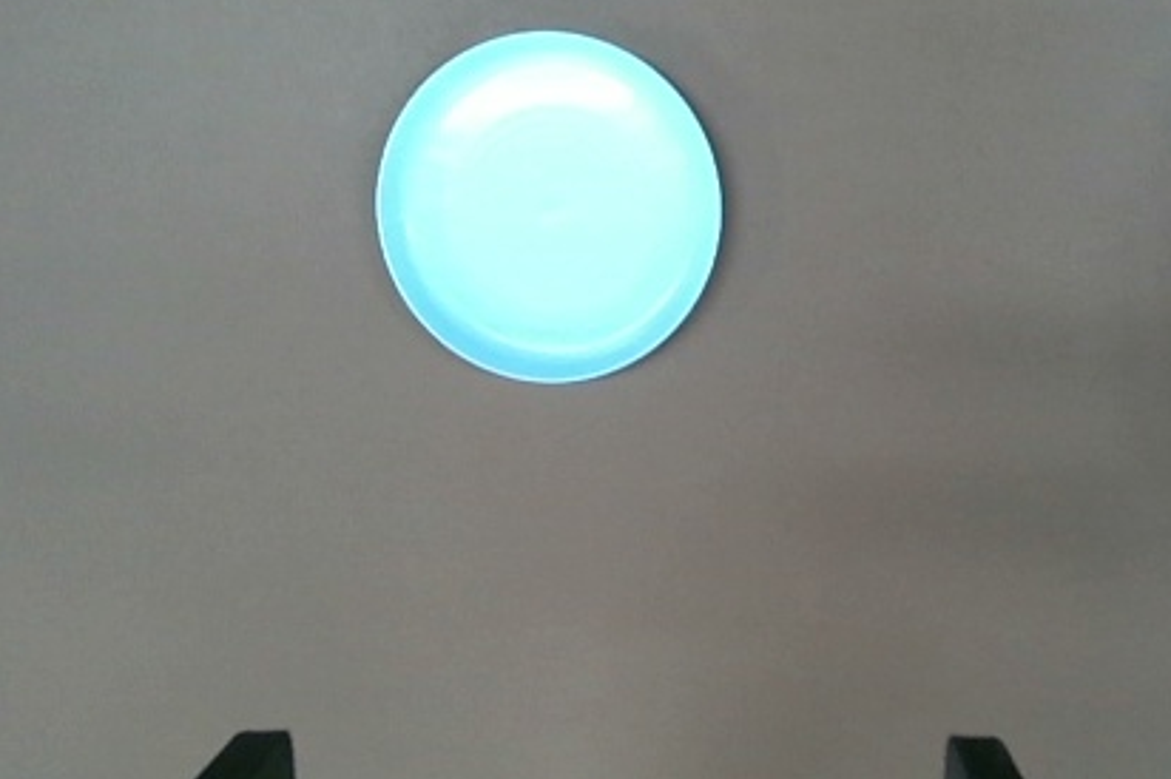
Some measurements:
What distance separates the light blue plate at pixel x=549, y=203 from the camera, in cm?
59.8cm
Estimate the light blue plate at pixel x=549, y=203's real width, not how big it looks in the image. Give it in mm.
186mm
